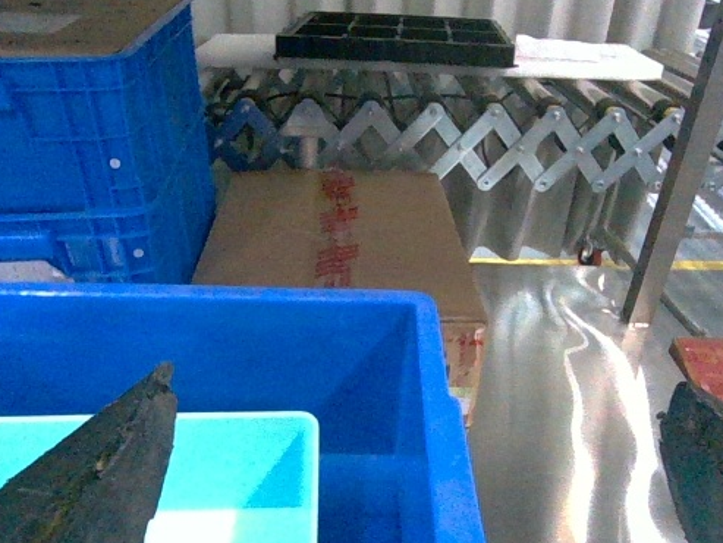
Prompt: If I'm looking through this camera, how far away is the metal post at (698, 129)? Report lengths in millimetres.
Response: Roughly 845 mm

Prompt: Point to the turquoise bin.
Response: (222, 483)

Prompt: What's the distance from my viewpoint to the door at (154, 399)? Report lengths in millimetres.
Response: This photo doesn't show any door.

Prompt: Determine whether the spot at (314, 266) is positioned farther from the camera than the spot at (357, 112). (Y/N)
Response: N

